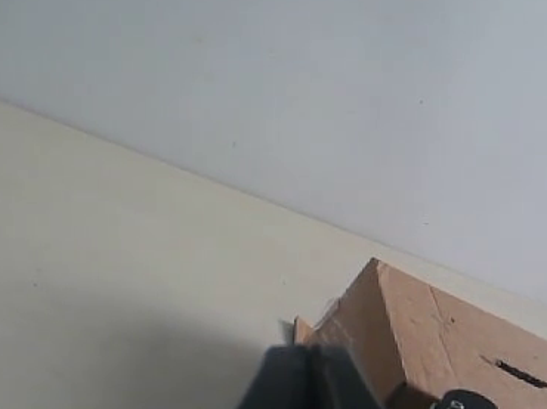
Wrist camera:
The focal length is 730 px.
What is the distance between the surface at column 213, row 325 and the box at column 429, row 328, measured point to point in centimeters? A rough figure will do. Approximately 16 cm.
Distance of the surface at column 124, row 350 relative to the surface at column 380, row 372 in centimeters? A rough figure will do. I get 16 cm.
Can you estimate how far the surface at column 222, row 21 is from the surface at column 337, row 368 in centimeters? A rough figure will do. ~59 cm
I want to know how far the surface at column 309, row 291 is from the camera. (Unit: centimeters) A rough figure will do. Somewhere near 64 cm.
